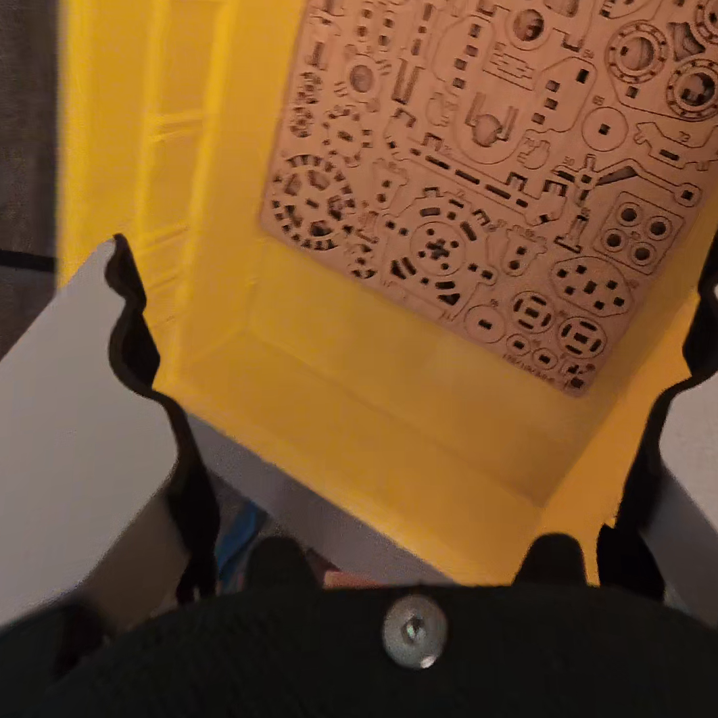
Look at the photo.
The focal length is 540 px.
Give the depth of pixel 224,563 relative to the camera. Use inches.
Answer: 26.2 in
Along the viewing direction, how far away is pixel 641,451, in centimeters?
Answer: 7.3 cm
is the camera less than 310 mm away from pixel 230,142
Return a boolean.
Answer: True
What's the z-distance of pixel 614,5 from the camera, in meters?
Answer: 0.147 m
